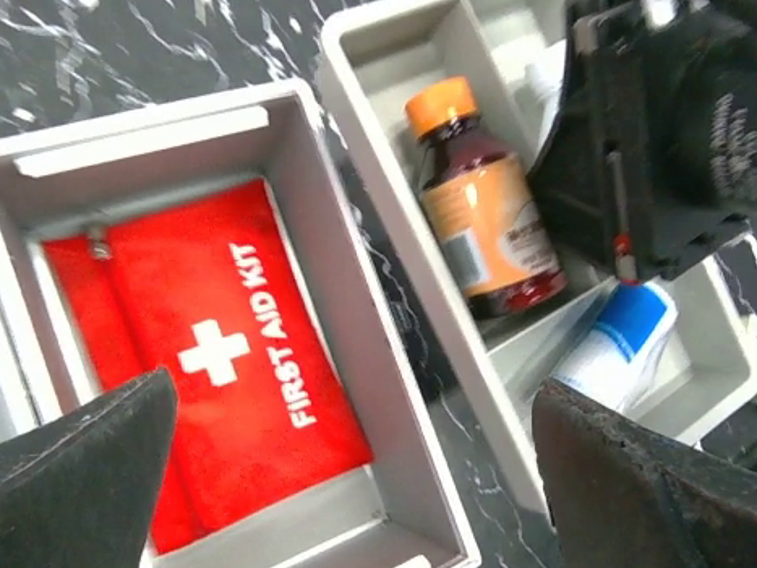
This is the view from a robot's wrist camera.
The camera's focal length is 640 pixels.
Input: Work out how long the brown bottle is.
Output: 101 mm
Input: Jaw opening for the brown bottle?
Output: 42 mm
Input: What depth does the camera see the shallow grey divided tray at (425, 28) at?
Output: 297 mm
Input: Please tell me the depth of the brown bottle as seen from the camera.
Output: 259 mm
